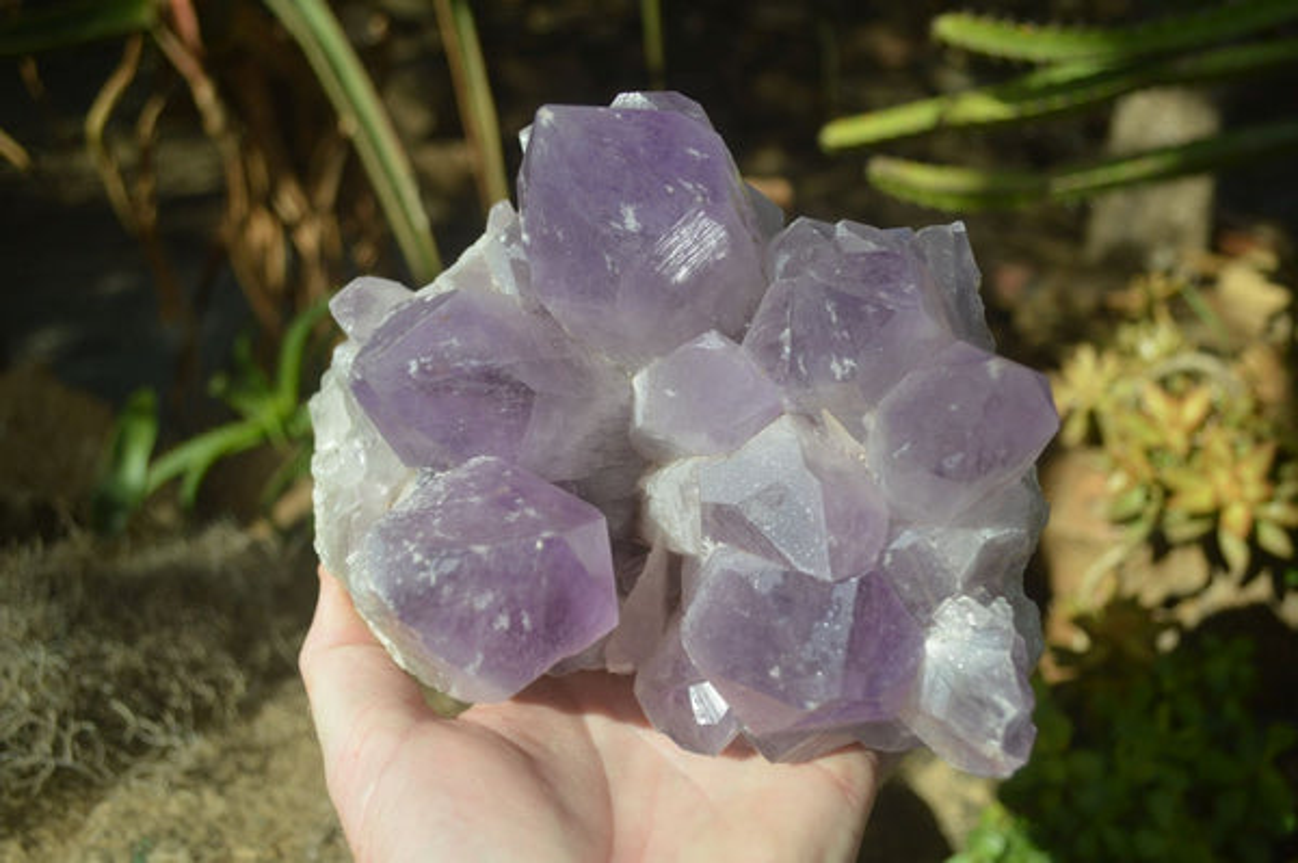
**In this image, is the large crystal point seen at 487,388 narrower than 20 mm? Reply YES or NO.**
NO

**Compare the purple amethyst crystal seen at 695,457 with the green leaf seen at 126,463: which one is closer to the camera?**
The purple amethyst crystal.

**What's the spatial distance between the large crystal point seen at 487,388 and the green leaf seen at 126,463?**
My estimate is 282 mm.

